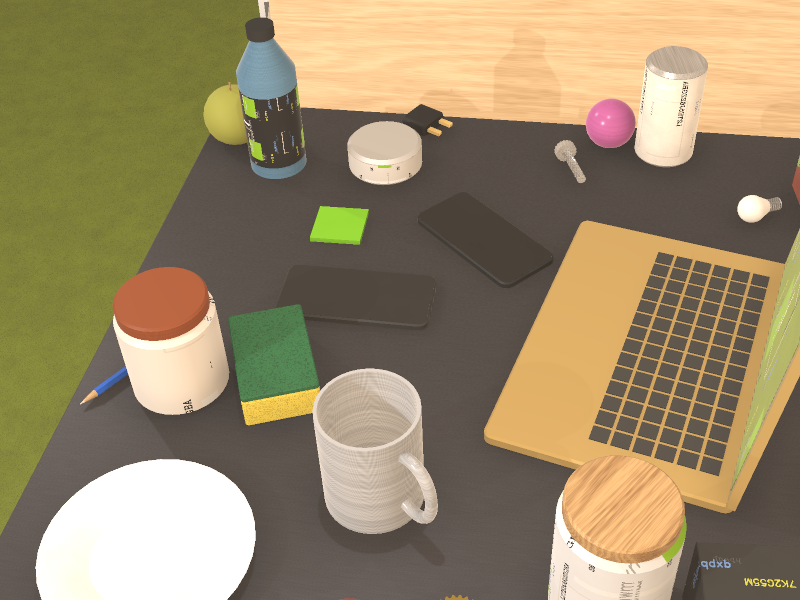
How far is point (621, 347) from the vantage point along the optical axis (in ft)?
3.30

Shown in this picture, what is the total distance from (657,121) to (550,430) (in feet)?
1.40

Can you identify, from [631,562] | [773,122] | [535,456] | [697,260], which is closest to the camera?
[631,562]

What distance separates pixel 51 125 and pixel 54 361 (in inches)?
37.41

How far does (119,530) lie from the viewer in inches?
34.96

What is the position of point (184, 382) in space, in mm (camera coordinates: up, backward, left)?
(-73, -951, 190)

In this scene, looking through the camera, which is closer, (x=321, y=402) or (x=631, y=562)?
(x=631, y=562)

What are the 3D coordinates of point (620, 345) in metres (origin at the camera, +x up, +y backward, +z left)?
(-0.043, -1.008, -0.206)

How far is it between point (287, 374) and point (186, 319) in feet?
0.35

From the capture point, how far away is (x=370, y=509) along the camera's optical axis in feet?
2.81

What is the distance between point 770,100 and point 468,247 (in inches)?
25.08

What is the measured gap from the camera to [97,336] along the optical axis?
2395 millimetres

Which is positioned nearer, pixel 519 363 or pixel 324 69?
pixel 519 363

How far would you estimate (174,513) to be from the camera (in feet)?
2.95

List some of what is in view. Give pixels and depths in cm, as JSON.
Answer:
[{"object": "bulb", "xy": [757, 207], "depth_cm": 112.9}, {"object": "plate", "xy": [149, 536], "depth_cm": 88.2}]

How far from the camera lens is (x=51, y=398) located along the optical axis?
226.4 cm

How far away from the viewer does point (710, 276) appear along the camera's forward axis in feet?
3.52

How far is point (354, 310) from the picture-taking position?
41.85 inches
